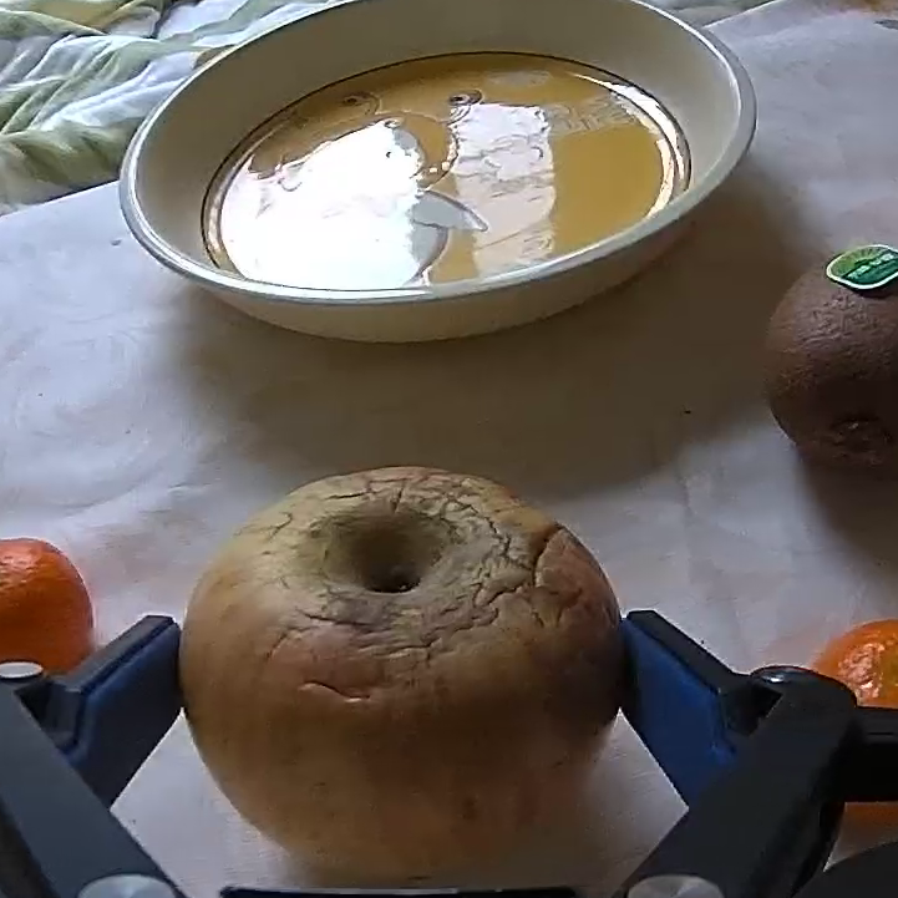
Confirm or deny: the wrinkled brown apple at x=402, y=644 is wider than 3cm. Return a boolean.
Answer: true
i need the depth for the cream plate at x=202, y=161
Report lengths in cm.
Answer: 30.7cm
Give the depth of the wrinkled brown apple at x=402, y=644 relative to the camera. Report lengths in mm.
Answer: 119mm
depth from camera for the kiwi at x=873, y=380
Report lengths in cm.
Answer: 17.1cm
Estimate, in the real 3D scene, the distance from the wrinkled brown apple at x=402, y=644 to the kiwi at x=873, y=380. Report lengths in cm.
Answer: 11.5cm
